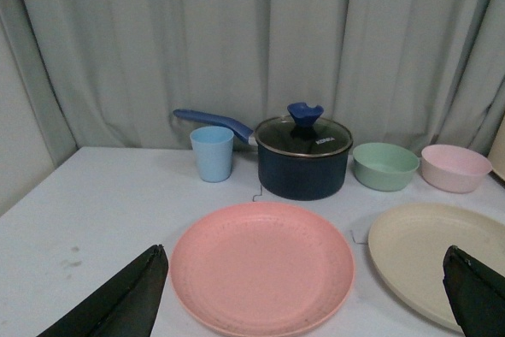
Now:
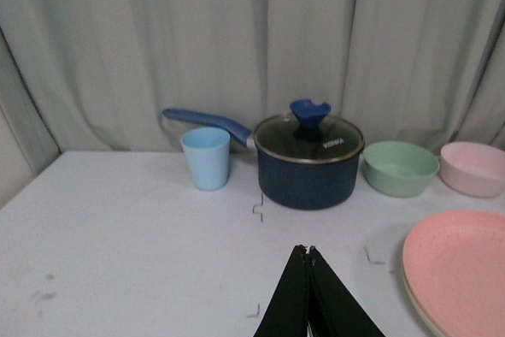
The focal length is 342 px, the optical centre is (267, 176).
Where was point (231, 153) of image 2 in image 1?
[235, 150]
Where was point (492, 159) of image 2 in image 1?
[468, 160]
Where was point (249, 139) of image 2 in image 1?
[251, 137]
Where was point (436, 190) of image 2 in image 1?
[416, 186]
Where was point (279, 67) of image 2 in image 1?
[279, 74]
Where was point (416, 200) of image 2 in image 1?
[398, 194]
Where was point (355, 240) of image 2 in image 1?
[342, 225]
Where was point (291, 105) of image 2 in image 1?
[289, 107]
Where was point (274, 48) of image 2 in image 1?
[274, 57]
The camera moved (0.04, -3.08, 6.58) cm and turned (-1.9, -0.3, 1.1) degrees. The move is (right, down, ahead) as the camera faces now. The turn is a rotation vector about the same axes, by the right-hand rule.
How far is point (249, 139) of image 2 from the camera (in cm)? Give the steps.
In image 1: (251, 137)
Lens distortion: small
With the camera's turn undone = (251, 137) rotated by (1.9, 0.3, -1.1) degrees = (252, 126)
Disparity in y = 126 - 139 = -13 px
Pixels from centre = 126 - 176 = -50 px
Depth = (focal length · move down - pixels from centre · move ahead) / disparity = (342 · (-3.08) - (-50) · 6.58) / (-13) = (-1053.36 - (-329)) / (-13) = -724.36 / (-13) = 55.7 cm
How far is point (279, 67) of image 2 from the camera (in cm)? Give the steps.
In image 1: (279, 74)
Lens distortion: small
With the camera's turn undone = (279, 74) rotated by (1.9, 0.3, -1.1) degrees = (279, 61)
Disparity in y = 61 - 67 = -6 px, too small to triangulate
Depth by eye ≈ 53.7 cm
